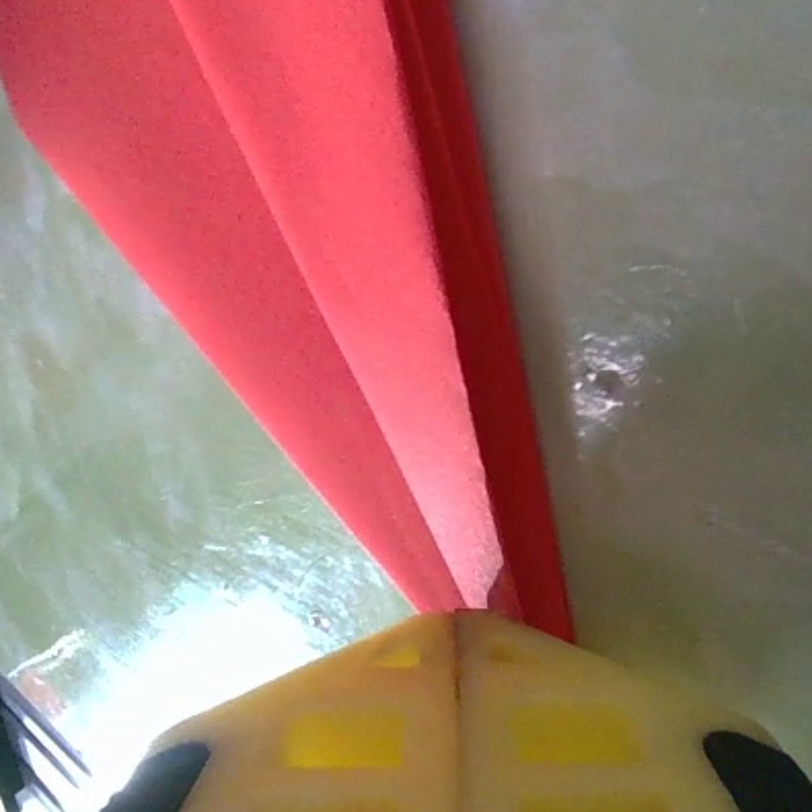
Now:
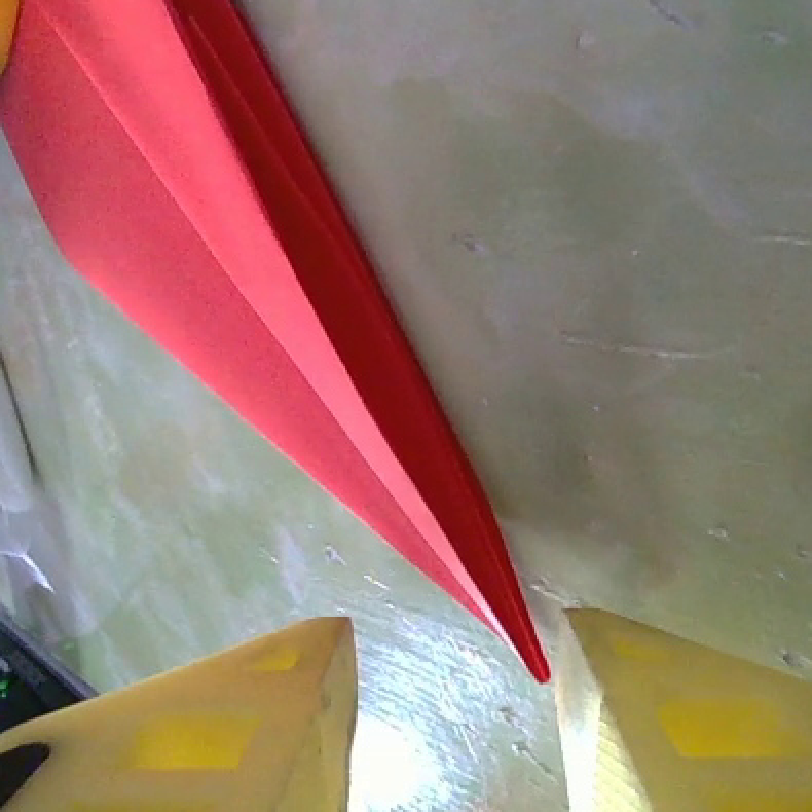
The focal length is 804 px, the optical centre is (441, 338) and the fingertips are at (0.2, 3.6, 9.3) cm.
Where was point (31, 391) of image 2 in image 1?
out of view
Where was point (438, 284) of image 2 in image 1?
[551, 415]
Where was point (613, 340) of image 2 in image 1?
[778, 543]
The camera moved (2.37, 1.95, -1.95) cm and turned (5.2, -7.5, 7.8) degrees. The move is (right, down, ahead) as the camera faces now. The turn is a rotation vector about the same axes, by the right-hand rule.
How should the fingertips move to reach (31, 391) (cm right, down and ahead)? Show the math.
Match in image 1: out of view, so can't triangulate
Depth ≈ 24.0 cm
Right of the camera ≈ -12.4 cm
Down from the camera ≈ 1.6 cm
From the fingertips = (right, down, depth) - fingertips = (-12.4, 1.6, 24.0) - (0.2, 3.6, 9.3) = (-12.6, -2.0, 14.7) cm
Is that point where the fingertips would close? no
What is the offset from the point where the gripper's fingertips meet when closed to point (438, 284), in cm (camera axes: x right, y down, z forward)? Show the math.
Match in image 1: (551, 415)
Lens distortion: small
With the camera's turn undone = (551, 415) rotated by (-5.2, 7.5, -7.8) degrees = (678, 469)
Parallax in x = 678 - 438 = 240 px
Pixels from centre = 678 - 441 = 237 px
Depth = (focal length · move right - pixels from centre · move ahead) / parallax = (804 · 2.37 - 237 · (-1.95)) / 240 = (1905.48 - (-462.15)) / 240 = 2367.63 / 240 = 9.9 cm
Right of the camera = (x - centre x) · depth / focal length = (438 - 441) · 9.9 / 804 = 0.0 cm
Down from the camera = (y - centre y) · depth / focal length = (284 - 338) · 9.9 / 804 = -0.7 cm
From the fingertips = (right, down, depth) - fingertips = (0.0, -0.7, 9.9) - (0.2, 3.6, 9.3) = (-0.2, -4.3, 0.6) cm
Is that point where the fingertips would close? no
